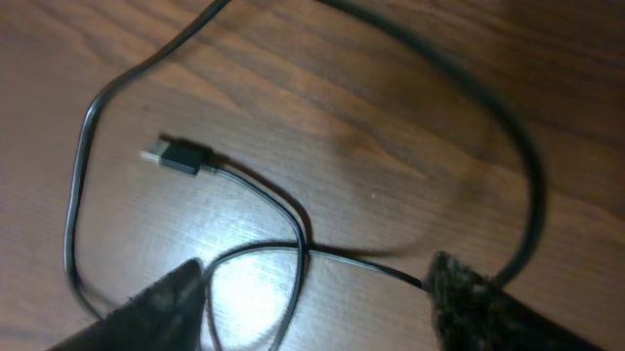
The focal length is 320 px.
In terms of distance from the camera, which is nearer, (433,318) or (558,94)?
(558,94)

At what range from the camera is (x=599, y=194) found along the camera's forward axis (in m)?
0.16

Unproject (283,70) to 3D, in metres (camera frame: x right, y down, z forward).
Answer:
(-0.014, -0.057, 0.173)

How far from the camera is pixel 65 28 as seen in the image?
184 mm

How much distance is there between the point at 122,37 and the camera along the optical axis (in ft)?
0.59

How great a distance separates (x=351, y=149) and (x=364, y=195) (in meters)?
0.03

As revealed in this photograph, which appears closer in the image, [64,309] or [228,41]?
[228,41]

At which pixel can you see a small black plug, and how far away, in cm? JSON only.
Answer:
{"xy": [181, 157], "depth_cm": 18.1}

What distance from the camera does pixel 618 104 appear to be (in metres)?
0.16

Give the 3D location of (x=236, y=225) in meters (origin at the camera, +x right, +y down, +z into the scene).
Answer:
(-0.043, 0.030, 0.187)

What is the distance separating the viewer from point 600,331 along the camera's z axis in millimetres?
171

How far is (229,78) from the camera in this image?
6.97 inches

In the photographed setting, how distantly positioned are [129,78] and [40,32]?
6.1 cm

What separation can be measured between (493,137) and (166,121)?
0.594 feet

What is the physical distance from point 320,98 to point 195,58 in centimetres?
7.4

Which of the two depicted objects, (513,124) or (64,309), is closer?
(513,124)

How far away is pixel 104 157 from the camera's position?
0.19 metres

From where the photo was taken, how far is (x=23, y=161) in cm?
19.8

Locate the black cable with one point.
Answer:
(73, 196)
